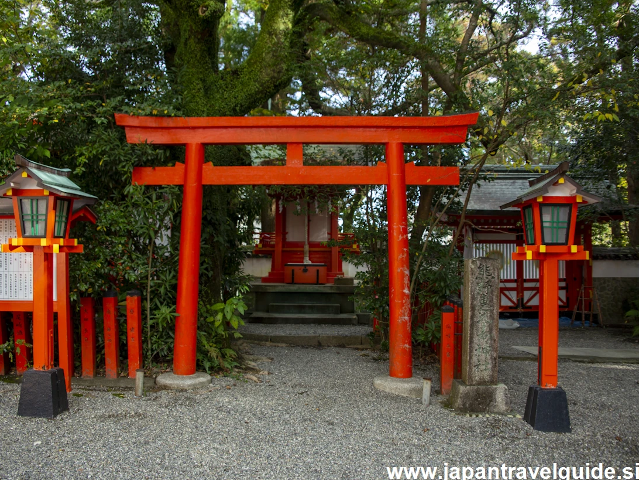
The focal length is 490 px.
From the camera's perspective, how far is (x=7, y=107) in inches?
214

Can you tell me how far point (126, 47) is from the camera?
21.4ft

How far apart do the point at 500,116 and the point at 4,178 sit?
20.3 feet

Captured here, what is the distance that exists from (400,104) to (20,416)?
636cm

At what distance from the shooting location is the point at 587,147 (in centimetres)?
973

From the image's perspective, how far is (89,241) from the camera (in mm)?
5804

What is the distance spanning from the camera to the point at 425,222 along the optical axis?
283 inches

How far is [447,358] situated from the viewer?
18.0ft

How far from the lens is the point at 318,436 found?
14.1ft

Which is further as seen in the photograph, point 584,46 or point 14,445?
point 584,46

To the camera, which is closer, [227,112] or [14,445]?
[14,445]

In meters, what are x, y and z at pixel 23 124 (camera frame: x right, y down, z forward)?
(-3.31, -1.29, 5.41)

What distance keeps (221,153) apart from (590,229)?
914 cm

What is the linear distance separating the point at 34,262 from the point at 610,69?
7.59m

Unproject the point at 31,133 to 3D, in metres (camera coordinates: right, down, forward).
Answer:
(-3.42, -1.26, 5.73)

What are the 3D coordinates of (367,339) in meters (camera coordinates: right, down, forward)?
(0.85, 1.76, 8.79)

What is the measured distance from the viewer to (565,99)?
657 cm

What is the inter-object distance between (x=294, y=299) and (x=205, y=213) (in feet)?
18.8

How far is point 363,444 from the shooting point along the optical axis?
4.15 meters

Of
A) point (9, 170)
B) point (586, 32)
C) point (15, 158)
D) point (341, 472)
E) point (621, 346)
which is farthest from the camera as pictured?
point (621, 346)

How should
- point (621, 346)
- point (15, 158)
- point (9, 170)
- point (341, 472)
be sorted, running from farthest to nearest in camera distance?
point (621, 346) → point (9, 170) → point (15, 158) → point (341, 472)

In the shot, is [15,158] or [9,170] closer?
[15,158]

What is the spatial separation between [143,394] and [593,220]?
9555 millimetres
